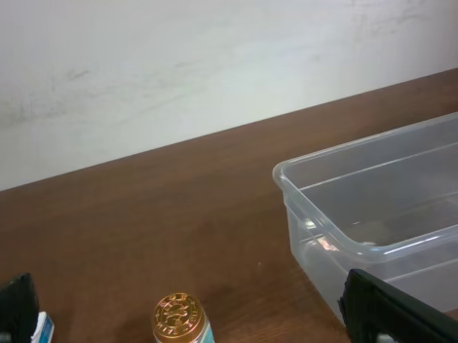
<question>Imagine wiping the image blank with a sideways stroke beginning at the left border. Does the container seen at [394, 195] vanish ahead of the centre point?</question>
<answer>No</answer>
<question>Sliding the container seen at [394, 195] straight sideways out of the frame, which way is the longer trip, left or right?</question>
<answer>Left</answer>
